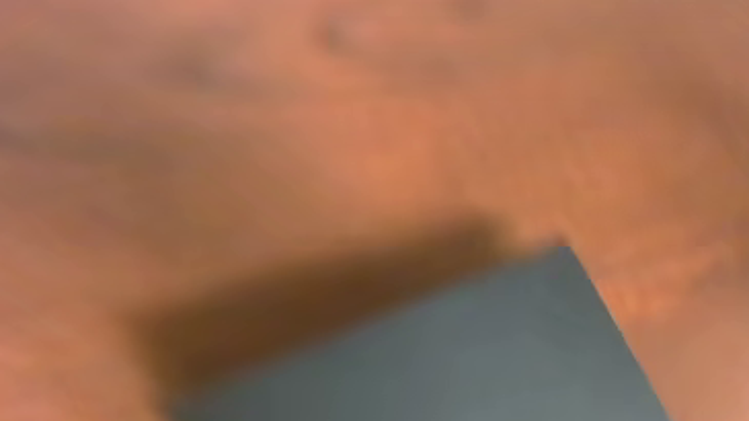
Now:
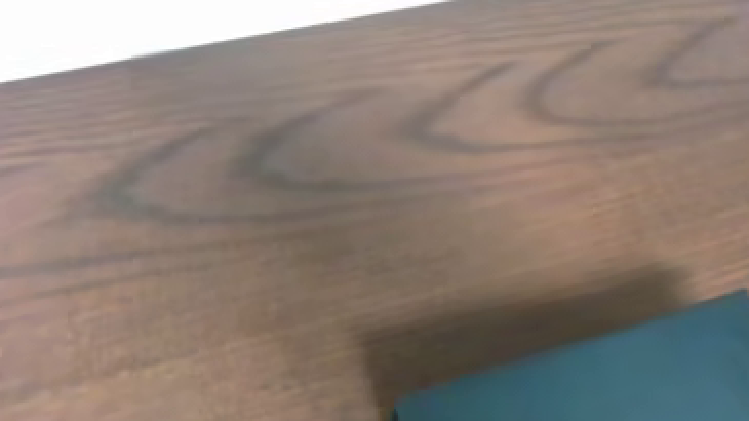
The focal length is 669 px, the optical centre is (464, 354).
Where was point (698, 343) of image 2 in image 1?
[513, 304]
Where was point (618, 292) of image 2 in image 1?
[435, 246]
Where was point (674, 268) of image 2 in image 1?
[492, 213]
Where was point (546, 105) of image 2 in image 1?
[344, 36]
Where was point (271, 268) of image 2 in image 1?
[6, 252]
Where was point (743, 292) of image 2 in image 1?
[563, 241]
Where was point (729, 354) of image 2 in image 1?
[547, 312]
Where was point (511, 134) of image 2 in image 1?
[300, 70]
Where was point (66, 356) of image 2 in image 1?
out of view
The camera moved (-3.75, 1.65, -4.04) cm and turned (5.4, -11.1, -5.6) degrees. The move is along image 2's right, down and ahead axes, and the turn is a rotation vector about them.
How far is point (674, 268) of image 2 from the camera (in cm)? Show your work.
In image 1: (492, 213)
Lens distortion: small
Corrected for the turn = (492, 213) rotated by (-5.4, 11.1, 5.6) degrees = (634, 285)
Parallax in x = 634 − 674 = -40 px
Pixels from centre = 634 − 464 = 170 px
Depth = (focal length × move right − pixels from centre × move ahead) ÷ parallax = (669 × (-3.75) − 170 × (-4.04)) ÷ (-40) = (-2508.75 − (-686.8)) ÷ (-40) = -1821.95 ÷ (-40) = 45.5 cm
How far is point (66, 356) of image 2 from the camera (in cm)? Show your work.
In image 1: out of view, so can't triangulate
Depth by eye ≈ 37.2 cm
